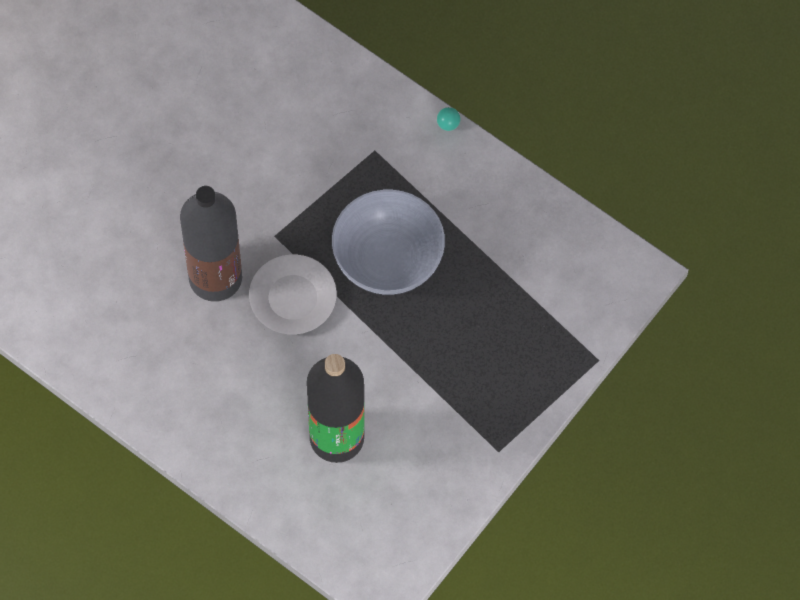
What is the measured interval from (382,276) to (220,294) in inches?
10.54

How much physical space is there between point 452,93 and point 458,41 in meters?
0.123

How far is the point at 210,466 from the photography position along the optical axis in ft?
14.664

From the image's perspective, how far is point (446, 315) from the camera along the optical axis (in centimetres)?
457.9

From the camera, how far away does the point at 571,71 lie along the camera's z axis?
583.7 cm

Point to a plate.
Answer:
[292, 294]

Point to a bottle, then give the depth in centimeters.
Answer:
(336, 408), 426.0 centimeters

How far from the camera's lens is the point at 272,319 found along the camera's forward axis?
4.561 meters

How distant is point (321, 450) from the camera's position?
444.3 centimetres

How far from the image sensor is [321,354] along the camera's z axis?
4549 mm

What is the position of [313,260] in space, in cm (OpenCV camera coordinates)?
(-14.2, -6.5, 459.8)

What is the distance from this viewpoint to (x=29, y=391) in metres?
5.537

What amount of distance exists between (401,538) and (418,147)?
27.17 inches

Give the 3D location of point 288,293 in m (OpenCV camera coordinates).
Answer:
(-0.182, -0.011, 4.587)

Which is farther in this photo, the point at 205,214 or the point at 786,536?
the point at 786,536

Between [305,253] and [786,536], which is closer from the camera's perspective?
[305,253]

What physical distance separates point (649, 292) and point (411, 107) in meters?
0.516

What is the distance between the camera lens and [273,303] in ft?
15.025

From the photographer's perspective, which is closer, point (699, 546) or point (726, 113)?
point (699, 546)
